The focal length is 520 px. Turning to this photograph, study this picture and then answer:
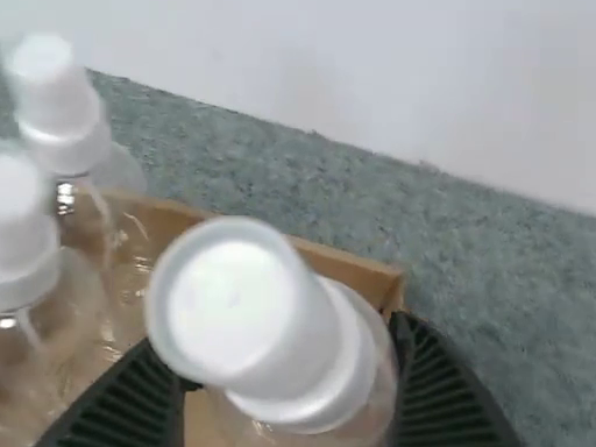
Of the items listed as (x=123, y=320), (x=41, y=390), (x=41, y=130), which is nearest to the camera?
(x=41, y=130)

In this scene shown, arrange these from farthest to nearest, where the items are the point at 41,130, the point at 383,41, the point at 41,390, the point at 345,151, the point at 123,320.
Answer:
the point at 345,151, the point at 383,41, the point at 123,320, the point at 41,390, the point at 41,130

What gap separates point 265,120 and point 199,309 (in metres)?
0.284

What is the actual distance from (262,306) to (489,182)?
29.7 cm

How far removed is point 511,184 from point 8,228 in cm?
29.8

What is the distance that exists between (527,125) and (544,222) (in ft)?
0.199

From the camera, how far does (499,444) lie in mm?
82

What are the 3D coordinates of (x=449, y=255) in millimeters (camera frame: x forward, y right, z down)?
(294, 85, 18)

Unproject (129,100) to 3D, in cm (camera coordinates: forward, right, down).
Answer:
(34.4, -11.1, -8.1)

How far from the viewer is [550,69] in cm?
27.1

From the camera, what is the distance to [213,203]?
0.301 metres

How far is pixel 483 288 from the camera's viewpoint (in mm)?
285

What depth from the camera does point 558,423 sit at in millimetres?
247

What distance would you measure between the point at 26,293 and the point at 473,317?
0.216 m

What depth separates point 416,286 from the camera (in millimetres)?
278

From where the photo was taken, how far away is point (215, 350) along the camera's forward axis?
0.235ft

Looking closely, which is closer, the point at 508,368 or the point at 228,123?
the point at 508,368

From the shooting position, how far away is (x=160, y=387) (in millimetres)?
93

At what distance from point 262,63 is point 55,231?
22.4 centimetres

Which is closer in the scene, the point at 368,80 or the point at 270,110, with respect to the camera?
the point at 368,80

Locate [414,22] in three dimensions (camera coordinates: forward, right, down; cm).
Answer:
(27.4, 6.1, -10.5)

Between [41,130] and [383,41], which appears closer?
[41,130]

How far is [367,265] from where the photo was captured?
0.224 metres
